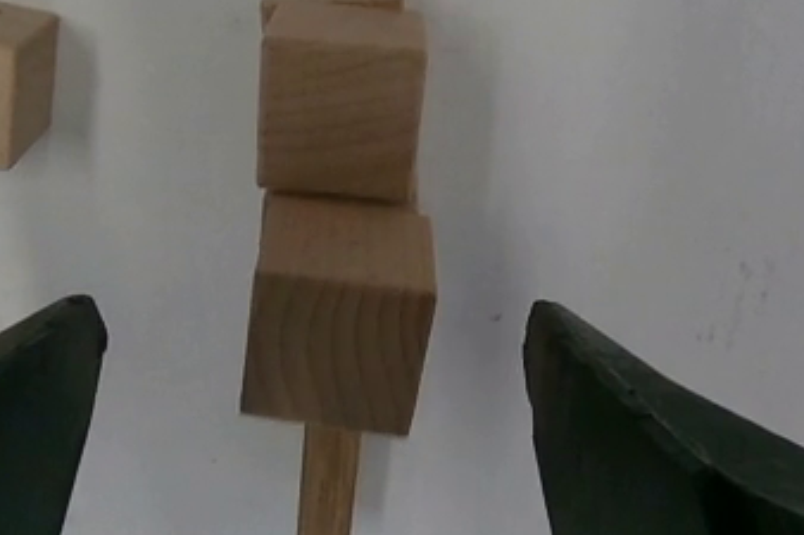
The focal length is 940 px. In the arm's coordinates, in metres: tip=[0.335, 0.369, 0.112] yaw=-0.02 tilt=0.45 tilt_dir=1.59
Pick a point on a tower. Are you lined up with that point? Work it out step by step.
Tower: at (341, 210)
Spot straight below the gripper: (311, 306)
Error right in the picture ≈ 0.004 m
Error up in the picture ≈ 0.005 m
Picture right, in the arm's axes = (cos(yaw), sin(yaw)) = (cos(-0.02), sin(-0.02)) = (1.000, -0.020)
Picture up, in the arm's axes = (-sin(yaw), cos(yaw)) = (0.020, 1.000)
Move = error right × picture right + error up × picture up = 0.004 × (1.000, -0.020) + 0.005 × (0.020, 1.000) = (0.004, 0.005) m
New position = tip + move = (0.335, 0.369) + (0.004, 0.005) = (0.339, 0.374) m
Distance to move = √(0.004² + 0.005²) = 0.006 m
Lined up (within 0.02 m)? 0.006 < 0.02, so yes
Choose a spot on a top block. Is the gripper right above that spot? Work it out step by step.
Top block: at (341, 310)
Spot straight below the gripper: (311, 306)
Error right in the picture ≈ 0.005 m
Error up in the picture ≈ -0.001 m
Picture right, in the arm's axes = (cos(yaw), sin(yaw)) = (cos(-0.02), sin(-0.02)) = (1.000, -0.020)
Picture up, in the arm's axes = (-sin(yaw), cos(yaw)) = (0.020, 1.000)
Move = error right × picture right + error up × picture up = 0.005 × (1.000, -0.020) + (-0.001) × (0.020, 1.000) = (0.005, -0.001) m
New position = tip + move = (0.335, 0.369) + (0.005, -0.001) = (0.340, 0.368) m
Distance to move = √(0.005² + (-0.001)²) = 0.005 m
Lined up (within 0.02 m)? 0.005 < 0.02, so yes
